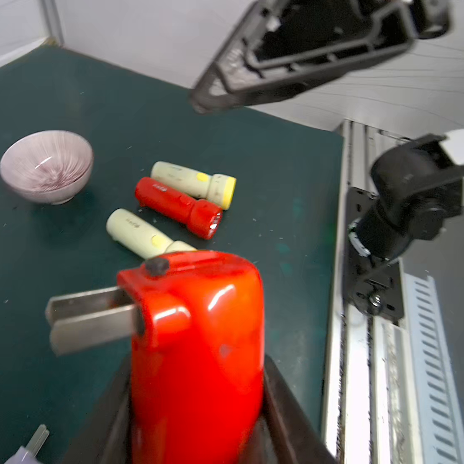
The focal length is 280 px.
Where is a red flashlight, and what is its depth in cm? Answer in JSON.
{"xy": [192, 212], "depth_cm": 36.3}
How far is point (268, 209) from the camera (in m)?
0.428
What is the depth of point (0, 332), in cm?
28.9
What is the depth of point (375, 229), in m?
0.350
